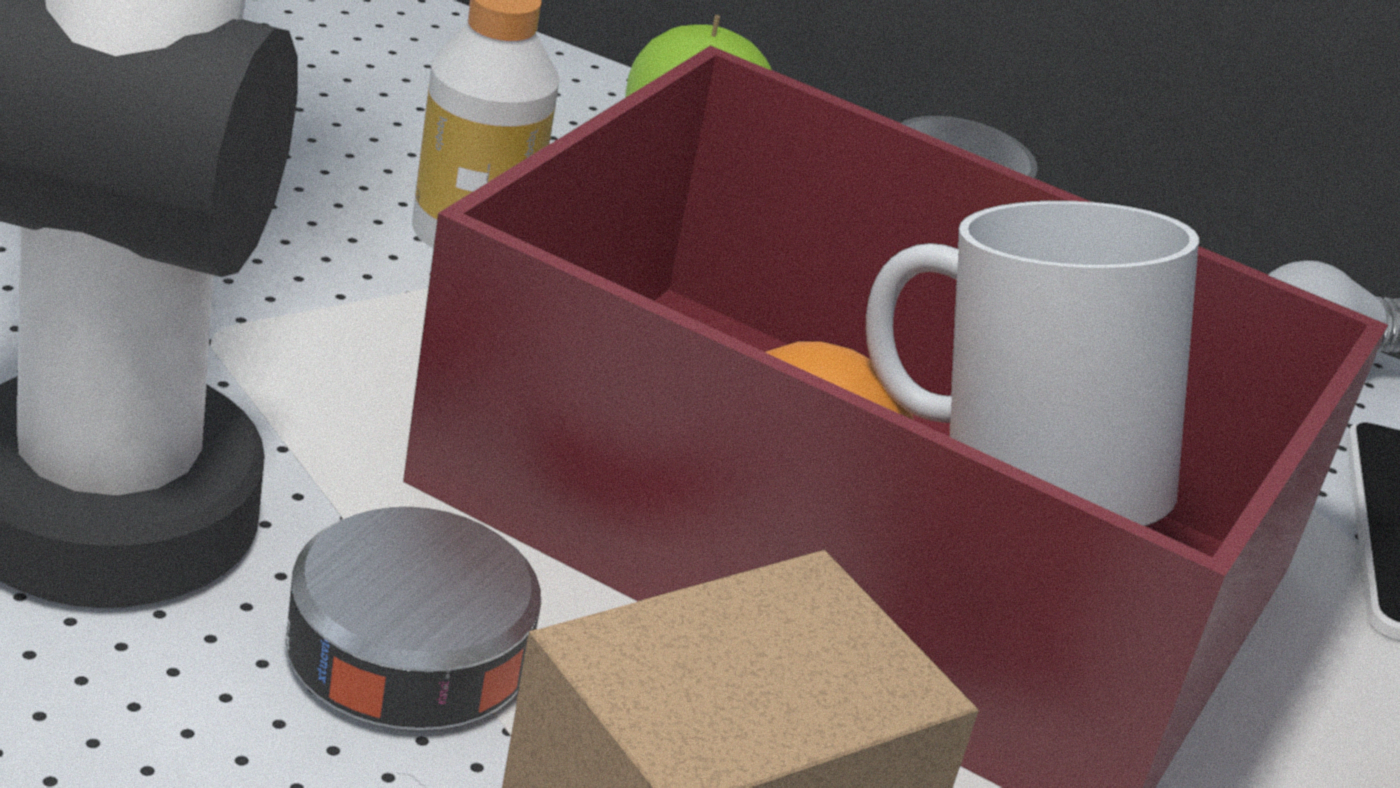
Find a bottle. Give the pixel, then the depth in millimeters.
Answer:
[483, 106], 976 millimeters

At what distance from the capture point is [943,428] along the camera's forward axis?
0.969 metres

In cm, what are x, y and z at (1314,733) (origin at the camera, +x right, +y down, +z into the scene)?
(22.8, 12.6, 84.9)

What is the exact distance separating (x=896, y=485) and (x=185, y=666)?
0.247 meters

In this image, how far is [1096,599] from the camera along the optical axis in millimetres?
741

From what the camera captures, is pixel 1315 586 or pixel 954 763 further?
pixel 1315 586

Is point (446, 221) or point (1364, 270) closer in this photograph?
point (446, 221)

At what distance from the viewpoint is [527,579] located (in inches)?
30.95

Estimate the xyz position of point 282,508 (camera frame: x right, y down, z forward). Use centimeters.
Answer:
(-15.5, 4.3, 85.1)

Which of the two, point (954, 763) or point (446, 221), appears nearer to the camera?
point (954, 763)

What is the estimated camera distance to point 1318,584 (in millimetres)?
928

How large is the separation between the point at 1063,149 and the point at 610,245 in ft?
1.772

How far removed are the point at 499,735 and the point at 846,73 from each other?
76.4 cm

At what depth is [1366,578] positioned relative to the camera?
930mm

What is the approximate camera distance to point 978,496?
74.7 centimetres

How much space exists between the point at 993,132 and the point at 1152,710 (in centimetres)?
37.3

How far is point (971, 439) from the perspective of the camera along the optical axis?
2.626 ft

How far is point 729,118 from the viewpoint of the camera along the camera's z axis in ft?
3.174
